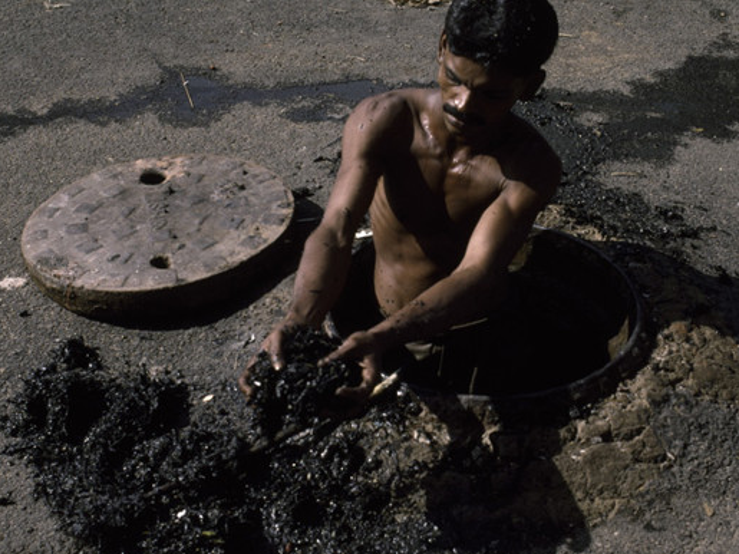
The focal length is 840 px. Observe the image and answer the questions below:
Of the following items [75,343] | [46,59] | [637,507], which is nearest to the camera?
[637,507]

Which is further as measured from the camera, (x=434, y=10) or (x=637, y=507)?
(x=434, y=10)

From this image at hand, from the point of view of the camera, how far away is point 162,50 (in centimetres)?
665

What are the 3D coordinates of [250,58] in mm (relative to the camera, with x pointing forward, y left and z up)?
(6541, 898, 1659)

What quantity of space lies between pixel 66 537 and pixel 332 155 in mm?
2929

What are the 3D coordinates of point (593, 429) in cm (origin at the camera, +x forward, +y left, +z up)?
(323, -87, -60)

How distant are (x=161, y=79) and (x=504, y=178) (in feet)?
12.4

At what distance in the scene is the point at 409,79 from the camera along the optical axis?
6146mm

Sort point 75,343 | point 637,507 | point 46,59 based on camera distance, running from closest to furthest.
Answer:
point 637,507 < point 75,343 < point 46,59

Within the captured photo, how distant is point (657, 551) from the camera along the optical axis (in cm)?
300

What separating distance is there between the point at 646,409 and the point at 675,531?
1.62 ft

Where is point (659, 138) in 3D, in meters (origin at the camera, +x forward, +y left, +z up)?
(5.49, -1.91, 0.91)

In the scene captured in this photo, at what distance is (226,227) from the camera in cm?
435

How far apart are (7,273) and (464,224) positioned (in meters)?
2.48

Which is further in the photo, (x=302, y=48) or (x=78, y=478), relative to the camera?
(x=302, y=48)

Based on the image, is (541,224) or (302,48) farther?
(302,48)

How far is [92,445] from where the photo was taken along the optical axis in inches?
132

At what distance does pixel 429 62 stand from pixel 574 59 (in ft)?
3.67

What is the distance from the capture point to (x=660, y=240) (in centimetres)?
447

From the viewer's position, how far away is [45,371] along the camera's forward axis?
3738 millimetres

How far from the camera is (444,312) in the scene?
2989 mm

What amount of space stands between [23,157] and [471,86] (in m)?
3.55

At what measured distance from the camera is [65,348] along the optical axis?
3.85 meters
